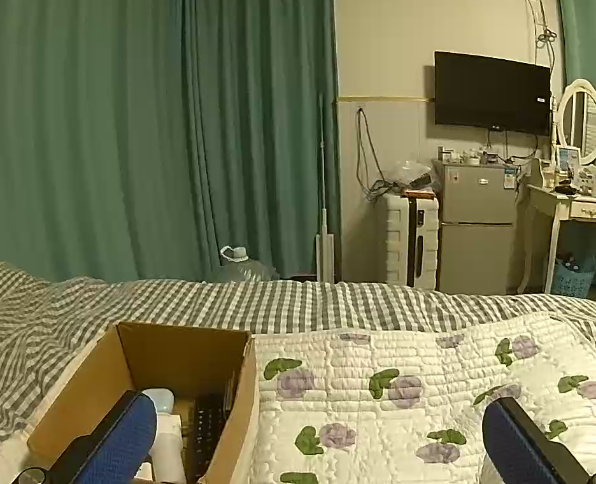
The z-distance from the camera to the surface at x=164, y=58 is 1.98 meters.
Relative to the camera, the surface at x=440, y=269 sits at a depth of 1.94 meters.
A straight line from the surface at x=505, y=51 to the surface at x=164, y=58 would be 1.96 meters long.
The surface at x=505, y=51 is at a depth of 1.91 meters.
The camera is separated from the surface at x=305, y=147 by 2.31 meters.
